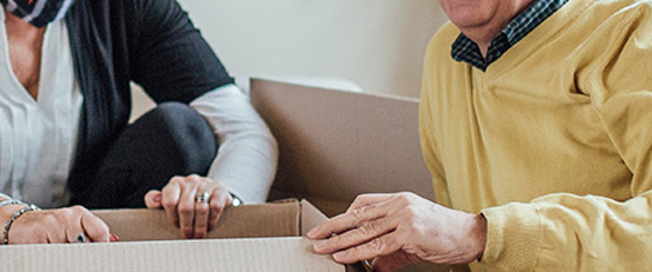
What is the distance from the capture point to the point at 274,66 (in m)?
2.88

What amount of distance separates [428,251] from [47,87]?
0.76m

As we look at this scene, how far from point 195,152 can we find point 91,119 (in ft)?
0.63

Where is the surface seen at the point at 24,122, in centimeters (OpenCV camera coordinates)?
(-43, -2, 153)

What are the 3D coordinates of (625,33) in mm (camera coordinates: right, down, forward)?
(293, -103, 1140)

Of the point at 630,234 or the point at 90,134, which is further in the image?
the point at 90,134

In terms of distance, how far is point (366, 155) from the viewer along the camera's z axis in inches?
60.8

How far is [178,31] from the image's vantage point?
169cm

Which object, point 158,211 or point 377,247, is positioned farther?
point 158,211

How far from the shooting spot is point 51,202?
5.14 ft

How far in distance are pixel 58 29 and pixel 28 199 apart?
257mm

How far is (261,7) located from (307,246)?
6.32ft

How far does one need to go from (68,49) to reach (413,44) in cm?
162

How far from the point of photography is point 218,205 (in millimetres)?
1237

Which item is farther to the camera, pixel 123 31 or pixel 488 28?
pixel 123 31

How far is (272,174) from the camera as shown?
1558 mm

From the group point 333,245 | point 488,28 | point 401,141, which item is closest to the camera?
point 333,245

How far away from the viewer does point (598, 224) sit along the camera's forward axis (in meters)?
1.01

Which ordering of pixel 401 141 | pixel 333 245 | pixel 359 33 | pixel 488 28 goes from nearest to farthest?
pixel 333 245 → pixel 488 28 → pixel 401 141 → pixel 359 33

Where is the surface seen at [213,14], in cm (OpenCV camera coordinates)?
(-29, -31, 278)

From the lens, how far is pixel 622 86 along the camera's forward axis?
1.11m

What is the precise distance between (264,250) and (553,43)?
1.40 feet

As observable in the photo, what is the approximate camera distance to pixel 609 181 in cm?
116
